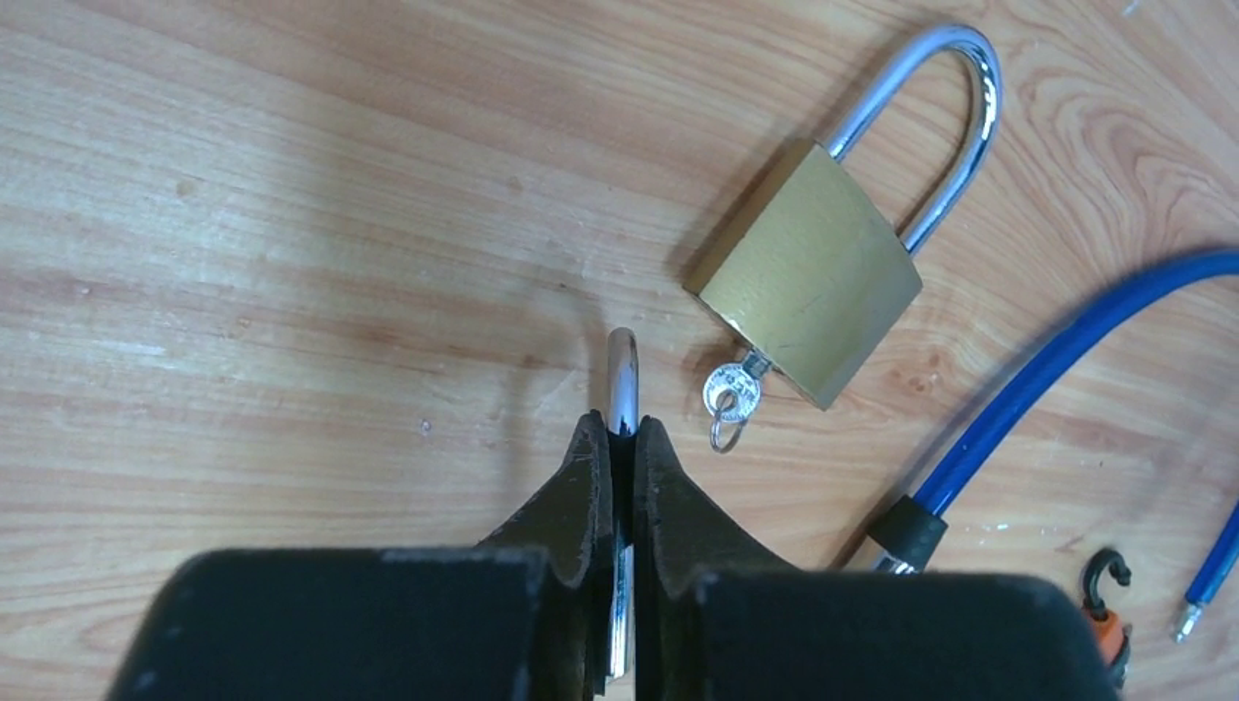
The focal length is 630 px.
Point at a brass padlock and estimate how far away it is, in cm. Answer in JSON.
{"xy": [807, 278], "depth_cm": 17.0}
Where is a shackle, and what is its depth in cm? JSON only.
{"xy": [948, 37], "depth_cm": 16.8}
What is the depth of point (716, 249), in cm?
16.4
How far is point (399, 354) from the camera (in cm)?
14.9
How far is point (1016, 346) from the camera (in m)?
0.25
